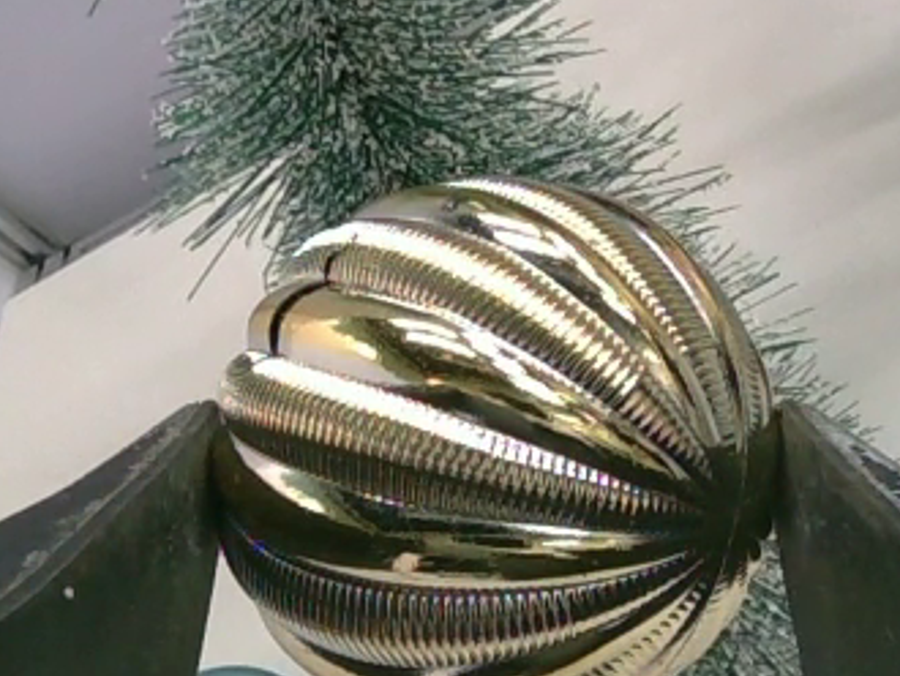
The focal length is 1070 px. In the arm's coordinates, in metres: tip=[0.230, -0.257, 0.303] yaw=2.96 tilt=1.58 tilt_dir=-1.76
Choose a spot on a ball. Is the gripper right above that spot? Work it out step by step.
Ball: pixel (500, 456)
Going straight down, the gripper lands at: (506, 428)
Gap right in the image ≈ 0.009 m
Gap up in the image ≈ -0.018 m
Image right, in the arm's axes = (cos(yaw), sin(yaw)) = (cos(2.96), sin(2.96)) = (-0.984, 0.181)
Image up, in the arm's axes = (-sin(yaw), cos(yaw)) = (-0.181, -0.984)
Move = gap right · image right + gap up · image up = 0.009 · (-0.984, 0.181) + (-0.018) · (-0.181, -0.984) = (-0.006, 0.019) m
Target = tip + move = (0.230, -0.257) + (-0.006, 0.019) = (0.224, -0.238) m
Length of the move = √((-0.006)² + 0.019²) = 0.01992 m
Lined up (within 0.02 m)? 0.01992 < 0.02, so yes
